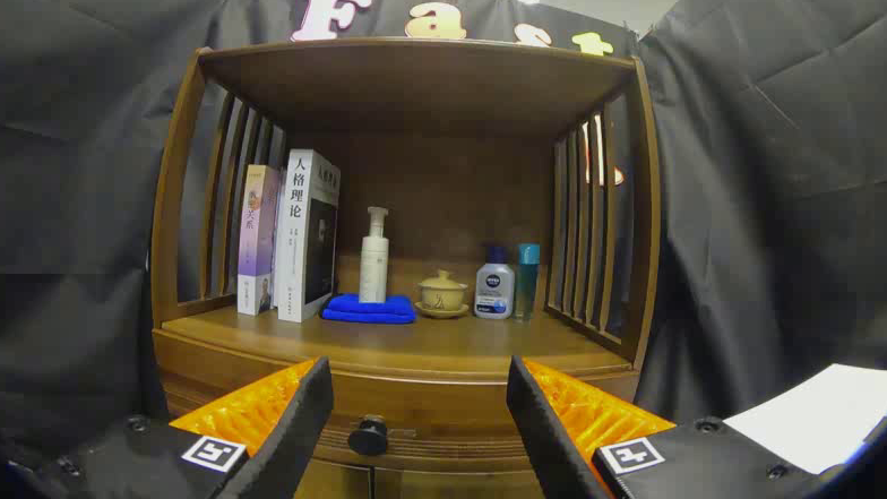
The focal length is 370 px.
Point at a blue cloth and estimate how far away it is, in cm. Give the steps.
Pixel: (349, 310)
Opposite edges: (325, 307), (413, 310)
Size in pixels = √((413 - 325)² + (310 - 307)²) = 88 px
Actual size ≈ 12.9 cm
Distance from the camera = focal length × actual size / size in pixels = 370 × 12.9 / 88 = 54.2 cm
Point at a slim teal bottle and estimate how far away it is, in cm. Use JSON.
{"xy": [530, 250], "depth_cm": 57.2}
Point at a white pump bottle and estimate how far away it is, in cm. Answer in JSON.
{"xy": [373, 244], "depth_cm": 59.4}
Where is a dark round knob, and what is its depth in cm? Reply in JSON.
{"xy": [369, 437], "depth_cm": 26.4}
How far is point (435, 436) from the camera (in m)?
0.301
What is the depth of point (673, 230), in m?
0.979
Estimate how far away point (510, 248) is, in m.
0.689
